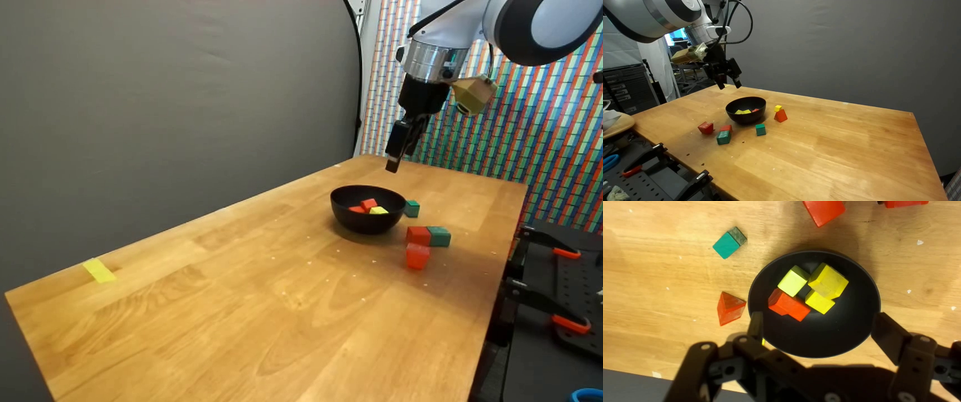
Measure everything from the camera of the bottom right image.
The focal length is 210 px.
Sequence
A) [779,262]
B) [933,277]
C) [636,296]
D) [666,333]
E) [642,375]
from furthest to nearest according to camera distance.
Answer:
1. [642,375]
2. [666,333]
3. [636,296]
4. [933,277]
5. [779,262]

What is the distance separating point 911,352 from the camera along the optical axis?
0.313ft

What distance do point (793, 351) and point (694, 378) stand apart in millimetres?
244

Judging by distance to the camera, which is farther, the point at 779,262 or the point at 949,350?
the point at 779,262

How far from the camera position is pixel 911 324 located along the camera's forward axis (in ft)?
1.09

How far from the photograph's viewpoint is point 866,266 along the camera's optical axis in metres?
0.29

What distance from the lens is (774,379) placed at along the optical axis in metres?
0.08

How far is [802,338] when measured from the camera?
33.5cm

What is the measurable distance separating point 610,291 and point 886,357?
0.54m

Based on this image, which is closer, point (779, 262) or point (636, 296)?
point (779, 262)

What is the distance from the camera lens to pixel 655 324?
0.42 m

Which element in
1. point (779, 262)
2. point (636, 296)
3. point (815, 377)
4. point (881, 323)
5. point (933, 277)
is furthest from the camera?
point (636, 296)

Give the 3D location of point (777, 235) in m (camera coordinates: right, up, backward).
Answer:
(-0.007, 0.094, -0.286)

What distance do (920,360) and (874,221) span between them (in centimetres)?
21.9

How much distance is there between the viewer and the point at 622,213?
0.30m

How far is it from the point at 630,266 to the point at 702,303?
0.13 metres

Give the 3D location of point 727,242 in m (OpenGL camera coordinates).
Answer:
(-0.072, 0.078, -0.267)

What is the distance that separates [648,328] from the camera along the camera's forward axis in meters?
0.43

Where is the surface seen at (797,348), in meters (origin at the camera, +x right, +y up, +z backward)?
(0.022, -0.072, -0.322)

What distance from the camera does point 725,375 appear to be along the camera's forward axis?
112mm

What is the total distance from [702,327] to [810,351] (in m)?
0.22

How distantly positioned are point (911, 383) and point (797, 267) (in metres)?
0.24

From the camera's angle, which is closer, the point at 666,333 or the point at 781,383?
the point at 781,383
